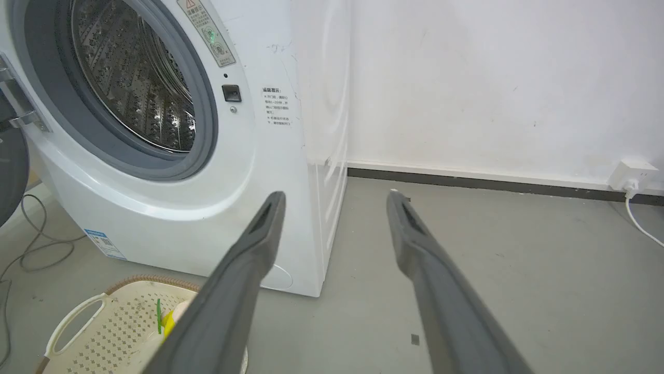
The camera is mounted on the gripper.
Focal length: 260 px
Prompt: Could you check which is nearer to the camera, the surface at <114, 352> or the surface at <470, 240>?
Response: The surface at <114, 352>

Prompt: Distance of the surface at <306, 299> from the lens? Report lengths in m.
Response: 0.601 m

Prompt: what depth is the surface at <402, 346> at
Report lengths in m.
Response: 0.515 m

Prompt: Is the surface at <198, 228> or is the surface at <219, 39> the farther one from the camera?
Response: The surface at <198, 228>

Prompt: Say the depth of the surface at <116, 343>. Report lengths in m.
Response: 0.481 m

